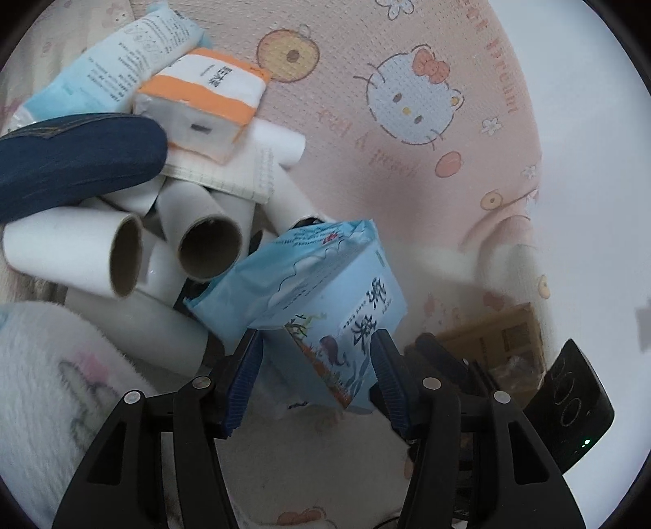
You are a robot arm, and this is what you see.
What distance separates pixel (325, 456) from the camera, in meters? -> 0.197 meters, roughly.
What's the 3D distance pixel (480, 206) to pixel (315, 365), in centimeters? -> ~60.9 centimeters
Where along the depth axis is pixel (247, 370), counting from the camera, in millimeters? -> That's 92 millimeters.
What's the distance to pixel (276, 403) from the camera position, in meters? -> The depth is 0.141 meters.
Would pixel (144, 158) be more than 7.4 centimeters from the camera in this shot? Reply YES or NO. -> YES
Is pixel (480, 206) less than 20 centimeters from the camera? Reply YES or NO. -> NO
